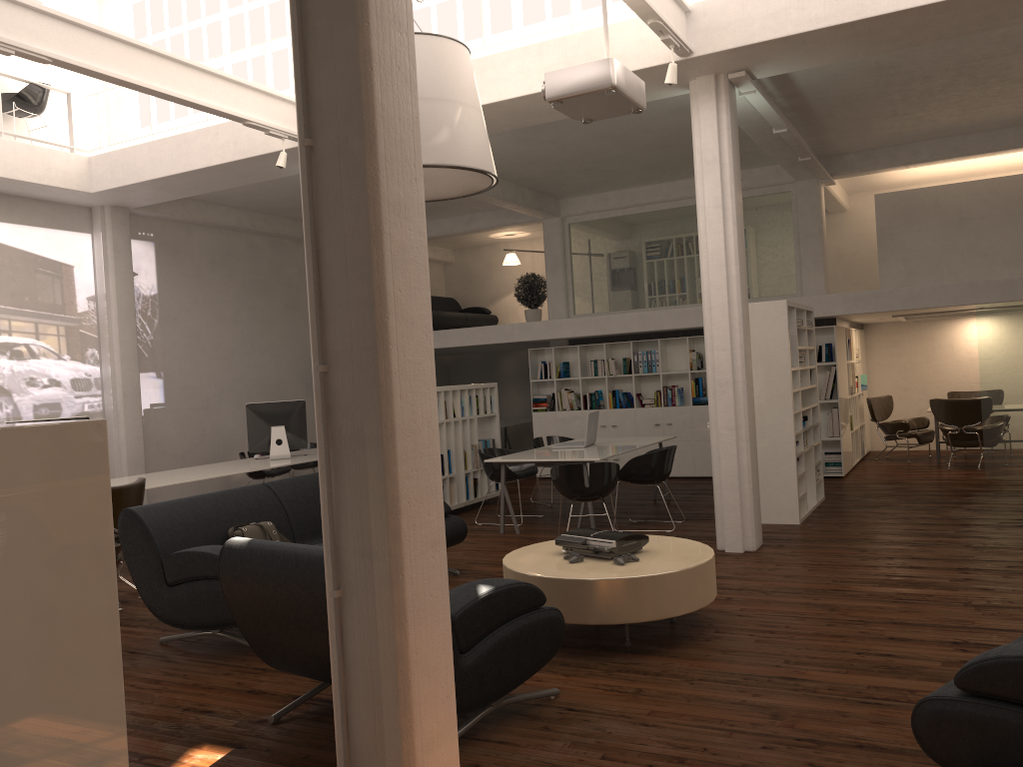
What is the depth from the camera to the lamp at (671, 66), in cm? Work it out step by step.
Opposite edges: (673, 50), (673, 85)
Actual size across the view ~ 33.0 cm
Apparent size = 85 - 50 = 35 px
Focal length ~ 890 px
Distance = focal length * actual size / apparent size = 890 * 33.0 / 35 = 839.1 cm
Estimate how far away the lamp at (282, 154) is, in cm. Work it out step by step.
Opposite edges: (282, 138), (281, 168)
Actual size across the view ~ 35.6 cm
Apparent size = sqrt((282 - 281)**2 + (168 - 138)**2) = 30 px
Distance = focal length * actual size / apparent size = 890 * 35.6 / 30 = 1056.1 cm
